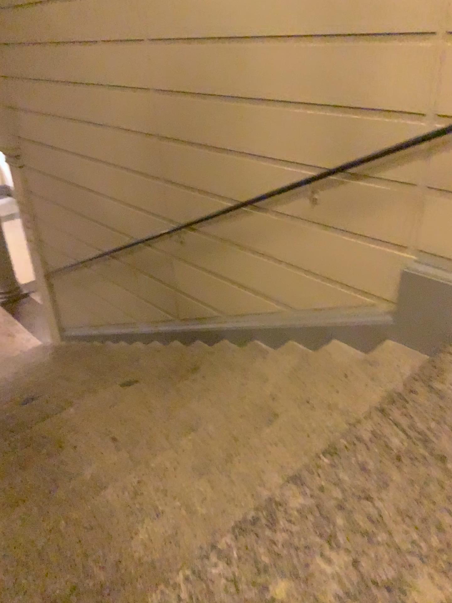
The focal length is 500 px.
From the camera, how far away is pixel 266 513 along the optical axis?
154 cm

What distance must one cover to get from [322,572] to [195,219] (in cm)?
261

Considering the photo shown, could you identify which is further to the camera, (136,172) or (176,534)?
(136,172)

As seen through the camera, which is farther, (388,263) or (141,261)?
(141,261)

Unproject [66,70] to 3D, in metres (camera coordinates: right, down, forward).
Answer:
(-1.31, -1.84, 4.13)

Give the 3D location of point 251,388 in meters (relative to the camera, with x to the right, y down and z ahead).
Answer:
(0.14, 0.50, 2.68)

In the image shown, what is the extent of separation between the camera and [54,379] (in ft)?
14.7

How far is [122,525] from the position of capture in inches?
70.7

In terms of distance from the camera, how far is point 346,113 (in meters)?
2.37

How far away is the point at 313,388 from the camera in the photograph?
2.43 meters

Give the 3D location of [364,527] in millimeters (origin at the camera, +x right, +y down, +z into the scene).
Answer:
(410, 682, 1478)

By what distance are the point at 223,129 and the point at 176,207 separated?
0.83m

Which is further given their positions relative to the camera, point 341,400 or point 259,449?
point 341,400

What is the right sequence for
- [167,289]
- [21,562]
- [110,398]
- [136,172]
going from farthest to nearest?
[167,289], [136,172], [110,398], [21,562]

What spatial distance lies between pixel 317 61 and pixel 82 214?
3.08m

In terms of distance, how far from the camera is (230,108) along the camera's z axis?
9.62ft

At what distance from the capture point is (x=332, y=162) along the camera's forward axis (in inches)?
100

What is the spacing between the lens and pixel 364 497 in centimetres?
158

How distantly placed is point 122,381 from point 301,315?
4.67 feet

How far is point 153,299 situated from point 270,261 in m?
1.63

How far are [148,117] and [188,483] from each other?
2.58 m

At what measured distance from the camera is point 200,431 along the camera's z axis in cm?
233

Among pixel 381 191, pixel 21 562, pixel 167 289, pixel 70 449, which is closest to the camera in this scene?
pixel 21 562
